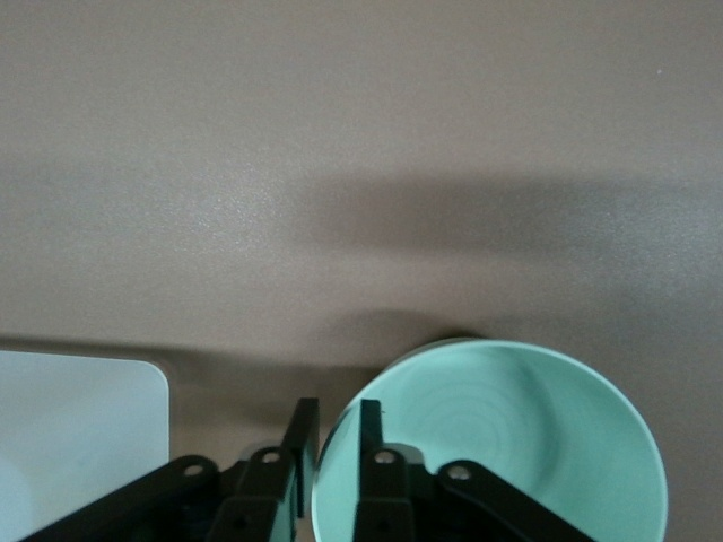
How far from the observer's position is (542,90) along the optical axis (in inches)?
6.84

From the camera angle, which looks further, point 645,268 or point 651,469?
point 645,268

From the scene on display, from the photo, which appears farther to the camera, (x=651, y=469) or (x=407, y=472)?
(x=651, y=469)

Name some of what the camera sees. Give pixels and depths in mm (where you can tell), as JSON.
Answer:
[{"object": "clear bin", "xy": [80, 428]}, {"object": "bowl", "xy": [508, 440], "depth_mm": 190}]

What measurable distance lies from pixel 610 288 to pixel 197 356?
0.591 ft

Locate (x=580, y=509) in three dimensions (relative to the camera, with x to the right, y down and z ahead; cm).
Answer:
(8.8, 9.5, 17.7)

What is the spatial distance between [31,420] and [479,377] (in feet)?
0.669

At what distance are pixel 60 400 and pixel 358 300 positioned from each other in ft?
0.472

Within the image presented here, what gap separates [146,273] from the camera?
0.622ft

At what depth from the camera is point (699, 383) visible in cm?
18.6

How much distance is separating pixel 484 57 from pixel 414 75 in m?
0.028

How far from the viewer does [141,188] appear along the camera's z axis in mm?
185

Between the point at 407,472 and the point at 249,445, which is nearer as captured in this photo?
the point at 407,472

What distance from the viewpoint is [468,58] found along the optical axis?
17.3 cm

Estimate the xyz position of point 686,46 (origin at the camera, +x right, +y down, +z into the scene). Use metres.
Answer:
(0.125, -0.089, 0.170)

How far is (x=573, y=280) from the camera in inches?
7.18

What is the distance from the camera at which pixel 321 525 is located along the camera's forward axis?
14.9 cm

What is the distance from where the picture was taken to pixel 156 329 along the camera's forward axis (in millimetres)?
193
